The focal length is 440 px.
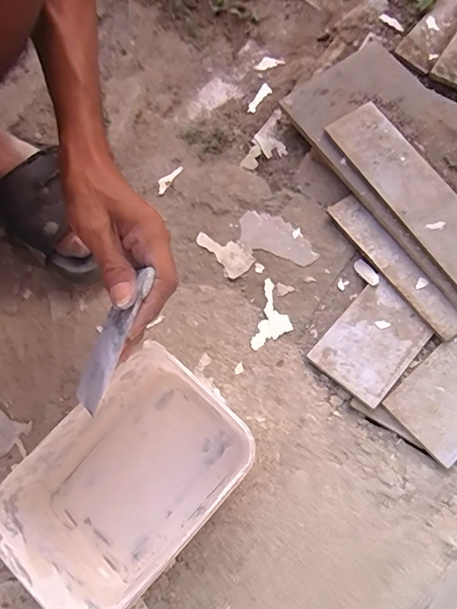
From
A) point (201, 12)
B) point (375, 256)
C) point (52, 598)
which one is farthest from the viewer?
point (201, 12)

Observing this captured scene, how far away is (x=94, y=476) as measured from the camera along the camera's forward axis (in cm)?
42.2

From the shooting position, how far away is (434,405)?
425mm

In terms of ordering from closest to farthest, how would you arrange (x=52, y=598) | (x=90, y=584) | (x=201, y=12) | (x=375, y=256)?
(x=52, y=598), (x=90, y=584), (x=375, y=256), (x=201, y=12)

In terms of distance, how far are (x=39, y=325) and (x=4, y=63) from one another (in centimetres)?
25.5

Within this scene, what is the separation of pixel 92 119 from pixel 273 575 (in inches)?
16.29

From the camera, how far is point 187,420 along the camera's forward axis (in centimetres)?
43.1

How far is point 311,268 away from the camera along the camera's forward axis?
50.3 cm

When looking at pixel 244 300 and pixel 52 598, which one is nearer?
pixel 52 598

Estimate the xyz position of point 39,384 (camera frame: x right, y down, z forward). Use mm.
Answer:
(-192, 83, 458)

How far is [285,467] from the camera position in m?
0.417

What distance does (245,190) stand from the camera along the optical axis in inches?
21.70

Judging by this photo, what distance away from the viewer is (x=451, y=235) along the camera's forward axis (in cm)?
46.2

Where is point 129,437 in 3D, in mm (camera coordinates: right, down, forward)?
(-95, 131, 429)

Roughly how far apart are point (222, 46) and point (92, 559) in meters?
0.644

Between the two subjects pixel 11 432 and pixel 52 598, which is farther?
pixel 11 432

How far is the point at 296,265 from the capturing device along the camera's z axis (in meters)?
0.503

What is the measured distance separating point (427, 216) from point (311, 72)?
26.9 centimetres

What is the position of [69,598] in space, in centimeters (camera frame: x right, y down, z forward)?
(-12.3, 22.9, 33.8)

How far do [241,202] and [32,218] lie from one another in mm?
233

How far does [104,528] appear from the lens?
0.408 metres

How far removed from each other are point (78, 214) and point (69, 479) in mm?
258
